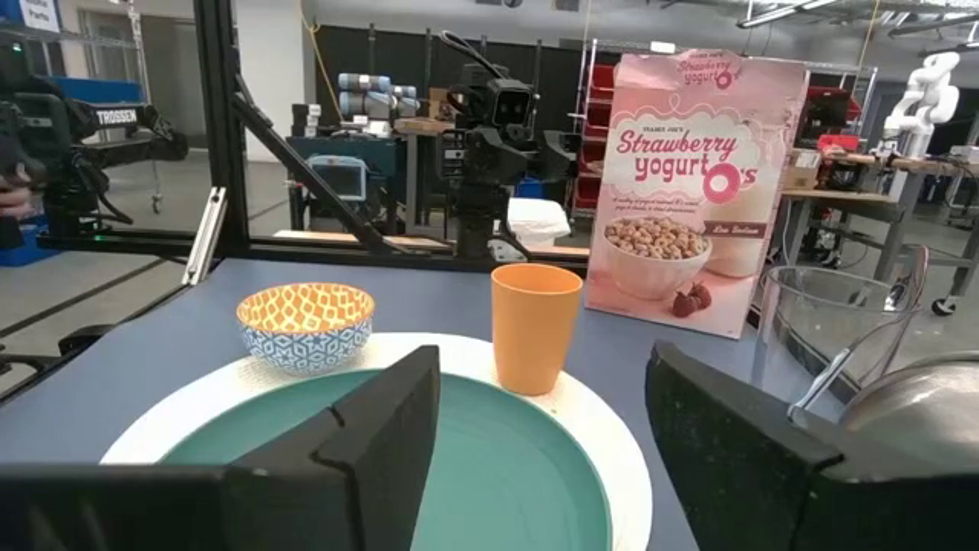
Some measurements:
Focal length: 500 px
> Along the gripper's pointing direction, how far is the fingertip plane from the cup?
25.6 centimeters
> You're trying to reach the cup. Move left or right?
Right
